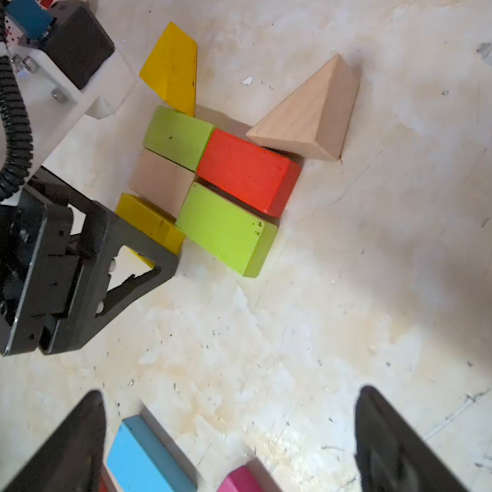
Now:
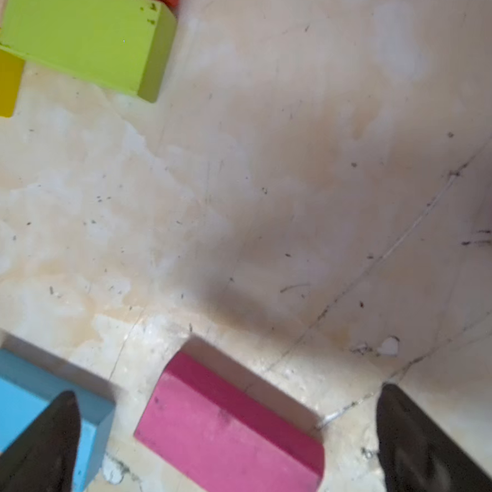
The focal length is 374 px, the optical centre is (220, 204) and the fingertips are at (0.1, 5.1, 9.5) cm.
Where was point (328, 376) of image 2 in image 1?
out of view
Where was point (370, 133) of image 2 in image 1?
[403, 343]
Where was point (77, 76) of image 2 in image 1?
[212, 255]
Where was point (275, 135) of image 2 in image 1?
[332, 322]
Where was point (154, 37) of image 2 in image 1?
[257, 243]
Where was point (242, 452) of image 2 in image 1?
out of view
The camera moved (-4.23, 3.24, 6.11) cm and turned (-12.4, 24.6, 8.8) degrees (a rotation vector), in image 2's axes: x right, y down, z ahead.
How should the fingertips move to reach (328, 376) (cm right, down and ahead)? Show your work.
Same point in image 1: out of view, so can't triangulate
Depth ≈ 13.0 cm
Right of the camera ≈ 3.7 cm
Down from the camera ≈ 5.6 cm
From the fingertips = (right, down, depth) − fingertips = (3.7, 5.6, 13.0) − (0.1, 5.1, 9.5) = (3.6, 0.5, 3.5) cm
Between the fingers? no
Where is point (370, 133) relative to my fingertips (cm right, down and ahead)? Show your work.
Same point in image 1: (403, 343)
Lens distortion: small
With the camera's turn undone = (403, 343) rotated by (12.4, -24.6, -8.8) degrees = (236, 233)
Shift in x = 236 − 370 = -134 px
Pixels from centre = 236 − 220 = 16 px
Depth = (focal length × move right − pixels from centre × move ahead) / shift = (374 × (-4.23) − 16 × 6.11) / (-134) = (-1582.02 − 97.76) / (-134) = -1679.78 / (-134) = 12.5 cm
Right of the camera ≈ 5.0 cm
Down from the camera ≈ -2.2 cm
From the fingertips = (right, down, depth) − fingertips = (5.0, -2.2, 12.5) − (0.1, 5.1, 9.5) = (4.9, -7.3, 3.0) cm
Between the fingers? no
